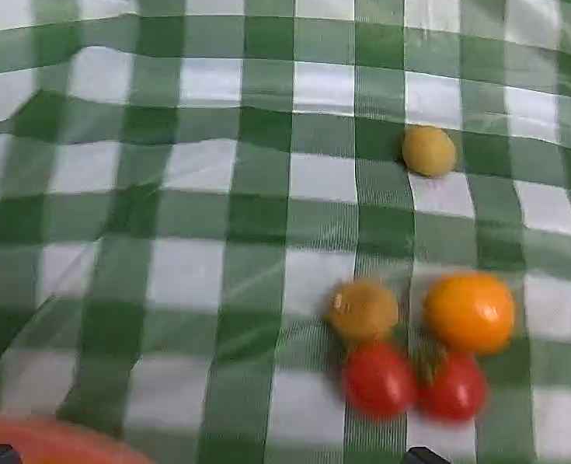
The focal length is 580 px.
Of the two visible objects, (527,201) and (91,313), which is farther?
(527,201)

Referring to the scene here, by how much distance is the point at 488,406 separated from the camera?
0.236 metres

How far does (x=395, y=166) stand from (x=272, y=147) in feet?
0.207

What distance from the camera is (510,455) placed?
226 mm

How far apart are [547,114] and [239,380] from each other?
0.226 meters

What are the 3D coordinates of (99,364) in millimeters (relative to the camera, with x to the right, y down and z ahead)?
(-80, 56, 235)

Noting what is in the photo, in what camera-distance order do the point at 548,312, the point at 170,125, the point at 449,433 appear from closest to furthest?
the point at 449,433, the point at 548,312, the point at 170,125

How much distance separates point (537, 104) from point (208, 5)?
19.1 cm

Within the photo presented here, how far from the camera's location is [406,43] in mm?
303

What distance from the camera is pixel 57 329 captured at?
0.239 m

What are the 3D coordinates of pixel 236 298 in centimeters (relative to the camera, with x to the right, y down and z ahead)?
(-2.2, 2.9, 25.4)

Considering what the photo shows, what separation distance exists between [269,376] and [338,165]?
0.364 ft

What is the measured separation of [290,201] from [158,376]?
10.2 centimetres

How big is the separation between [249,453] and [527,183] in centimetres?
19.9

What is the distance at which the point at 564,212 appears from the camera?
28.6 cm

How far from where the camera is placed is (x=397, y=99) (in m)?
0.306

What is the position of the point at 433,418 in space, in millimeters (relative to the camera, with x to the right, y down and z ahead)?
(65, 77, 233)

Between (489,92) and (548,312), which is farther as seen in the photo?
(489,92)

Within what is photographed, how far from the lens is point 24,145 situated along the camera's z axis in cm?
27.1

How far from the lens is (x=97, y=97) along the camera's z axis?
11.40 inches

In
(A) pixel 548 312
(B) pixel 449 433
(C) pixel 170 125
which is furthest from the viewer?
(C) pixel 170 125

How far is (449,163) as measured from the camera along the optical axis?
0.283 m
